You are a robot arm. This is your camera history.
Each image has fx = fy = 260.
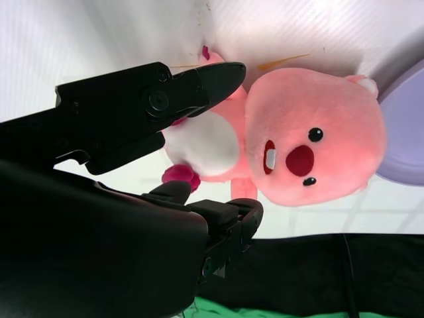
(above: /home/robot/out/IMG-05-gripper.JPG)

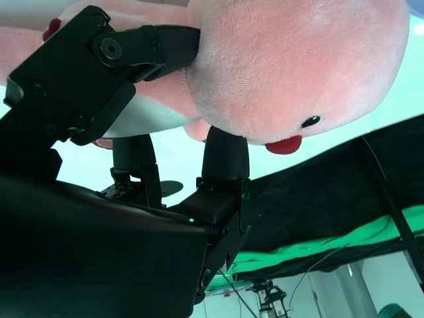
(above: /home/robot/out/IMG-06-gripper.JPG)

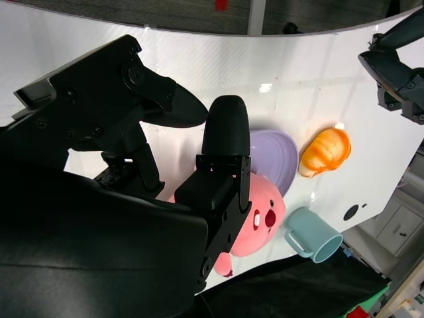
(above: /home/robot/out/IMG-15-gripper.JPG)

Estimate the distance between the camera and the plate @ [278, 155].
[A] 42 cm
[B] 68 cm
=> [A]
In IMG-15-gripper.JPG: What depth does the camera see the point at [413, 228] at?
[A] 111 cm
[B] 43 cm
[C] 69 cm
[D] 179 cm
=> [D]
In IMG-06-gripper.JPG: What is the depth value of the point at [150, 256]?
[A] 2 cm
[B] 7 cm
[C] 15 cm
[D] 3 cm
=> [B]
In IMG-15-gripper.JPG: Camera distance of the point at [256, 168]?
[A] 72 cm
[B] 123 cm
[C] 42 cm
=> [C]
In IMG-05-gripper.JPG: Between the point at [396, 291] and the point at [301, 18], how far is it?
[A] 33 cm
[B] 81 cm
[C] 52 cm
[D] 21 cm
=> [B]
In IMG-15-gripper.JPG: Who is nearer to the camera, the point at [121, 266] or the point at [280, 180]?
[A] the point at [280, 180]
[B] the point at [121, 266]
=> [B]
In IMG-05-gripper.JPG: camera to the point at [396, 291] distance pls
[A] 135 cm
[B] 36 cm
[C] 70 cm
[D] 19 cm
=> [C]
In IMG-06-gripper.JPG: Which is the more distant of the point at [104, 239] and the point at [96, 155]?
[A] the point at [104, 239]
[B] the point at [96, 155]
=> [B]
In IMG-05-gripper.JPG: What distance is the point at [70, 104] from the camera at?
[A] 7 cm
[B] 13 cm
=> [A]
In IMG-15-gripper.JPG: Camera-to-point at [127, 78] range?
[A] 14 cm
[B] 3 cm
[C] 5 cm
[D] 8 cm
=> [D]
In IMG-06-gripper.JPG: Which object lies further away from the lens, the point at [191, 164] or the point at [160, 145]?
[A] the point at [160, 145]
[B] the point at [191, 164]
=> [B]
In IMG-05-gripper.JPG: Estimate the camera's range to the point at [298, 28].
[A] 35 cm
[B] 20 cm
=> [B]
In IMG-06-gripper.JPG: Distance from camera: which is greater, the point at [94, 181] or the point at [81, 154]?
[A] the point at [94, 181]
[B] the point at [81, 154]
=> [A]
